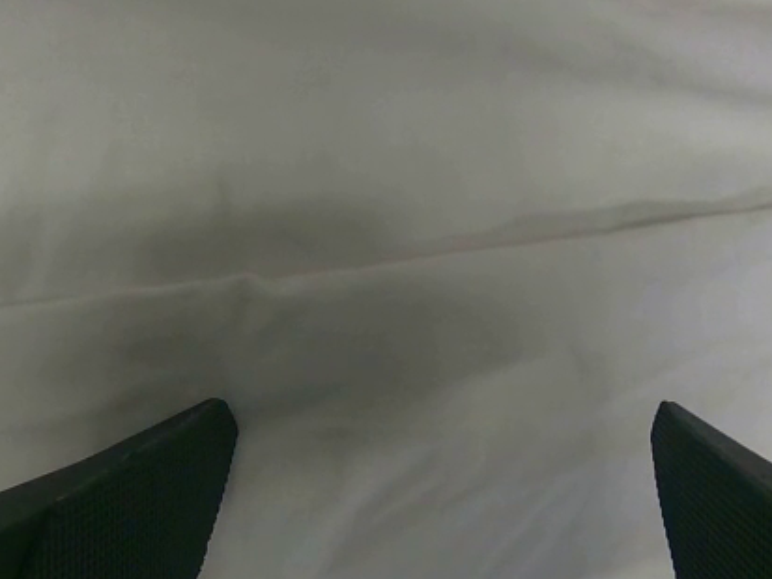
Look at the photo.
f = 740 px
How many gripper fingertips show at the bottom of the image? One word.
Two
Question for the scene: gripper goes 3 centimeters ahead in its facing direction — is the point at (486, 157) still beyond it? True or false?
True.
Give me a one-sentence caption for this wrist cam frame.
Close-up of pale, wrinkled fabric with a fold or seam running across it, seen between two dark gripper fingers.
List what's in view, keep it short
pale creased fabric, two dark gripper fingers
